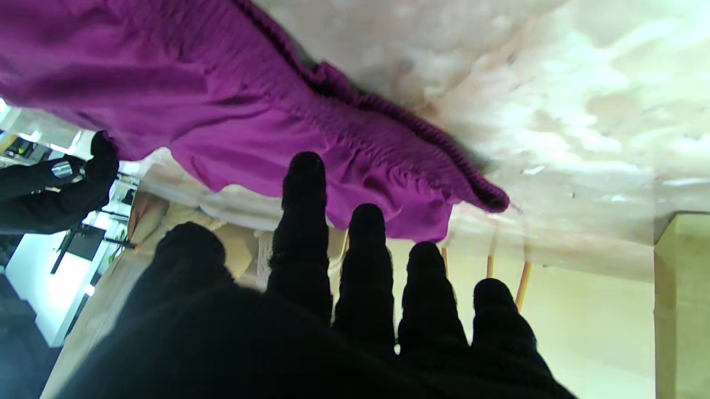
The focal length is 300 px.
The range from the camera to point <422, 45> is 11.3 cm.
Point <597, 24> has a depth from the camera of 8.8 cm.
The camera's distance to point <521, 303> is greater than its distance to point <472, 30> by 43.1 cm.
In this image, the depth of point <496, 19> is roughly 9.6 cm.
The distance from the camera to point <674, 133> is 12.1 cm.
Point <693, 307> is at a depth of 17.3 cm.
The segment joining point <597, 24> and point <472, 30> has a length of 3.5 cm.
From point <674, 133> to point <521, 303> it is 49.3 cm.
